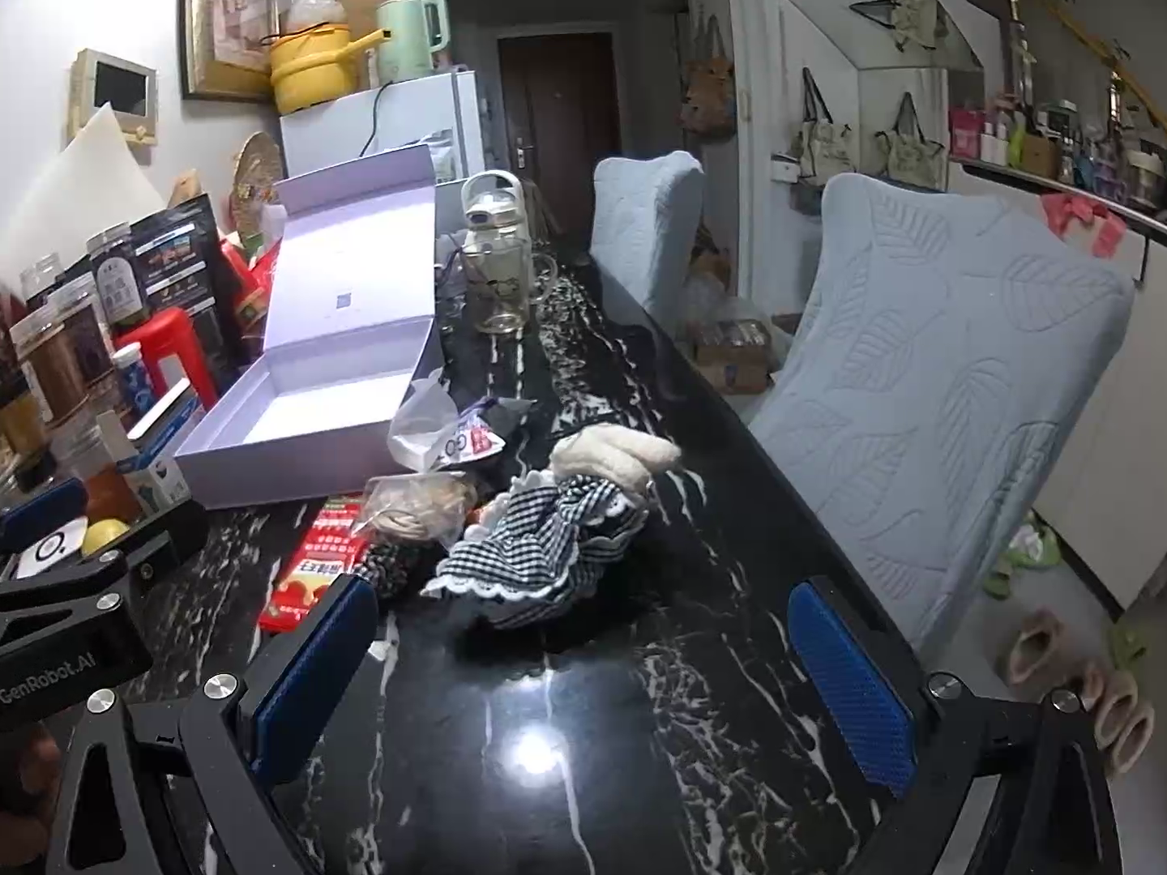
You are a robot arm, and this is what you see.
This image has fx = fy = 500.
Question: hey which is further back, the checkered cloth pouch or the lavender box
Answer: lavender box

Question: Let's figure out how wide the checkered cloth pouch is. (in centimeters)
Answer: 9.2

